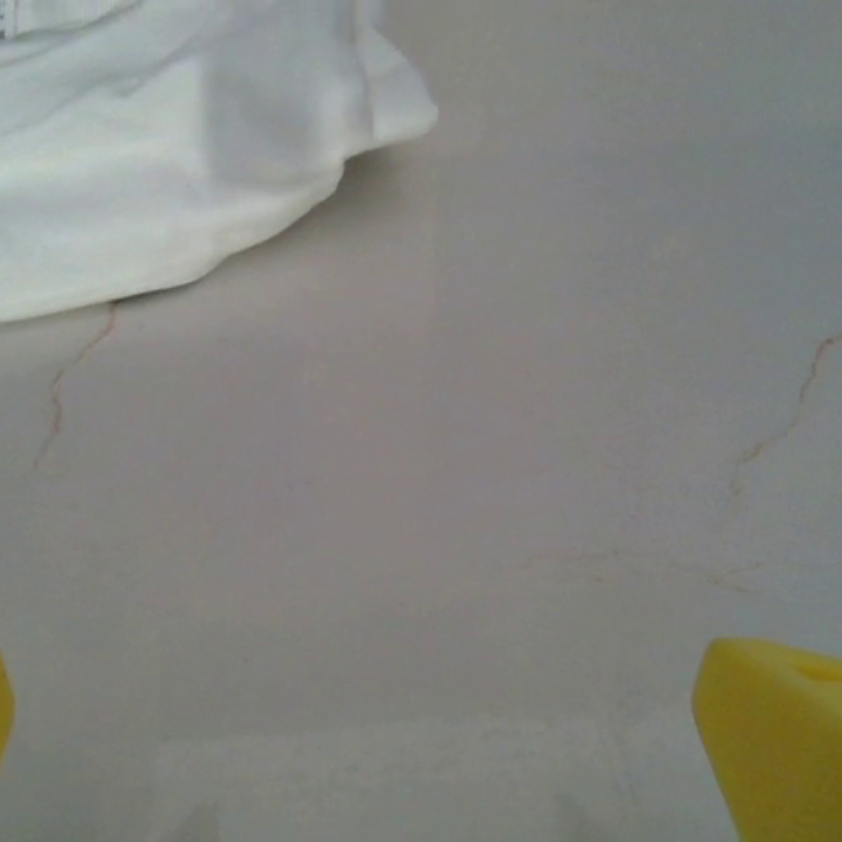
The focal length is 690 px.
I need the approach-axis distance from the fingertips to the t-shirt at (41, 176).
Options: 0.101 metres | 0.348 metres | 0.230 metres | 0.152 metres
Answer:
0.152 metres
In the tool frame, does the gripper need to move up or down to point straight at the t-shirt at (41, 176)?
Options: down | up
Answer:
up
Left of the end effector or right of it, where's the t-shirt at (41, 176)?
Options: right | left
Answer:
left
